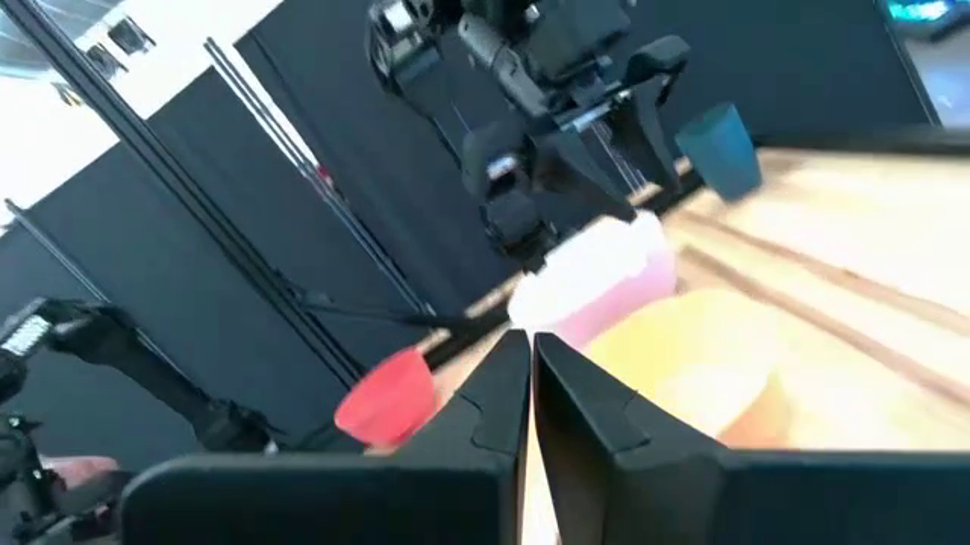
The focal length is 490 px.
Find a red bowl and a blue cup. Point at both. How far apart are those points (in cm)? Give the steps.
Red bowl: pixel (385, 409), depth ~ 63.5 cm
Blue cup: pixel (713, 138), depth ~ 59.5 cm
Difference across the image ~ 52.8 cm
Depth difference = 63.5 - 59.5 = 4.0 cm
Distance = sqrt(difference across the image**2 + depth difference**2) = sqrt(52.8**2 + 4.0**2) = 53.0 cm
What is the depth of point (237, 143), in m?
1.703
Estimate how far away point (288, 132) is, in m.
1.688
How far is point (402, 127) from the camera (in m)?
1.658
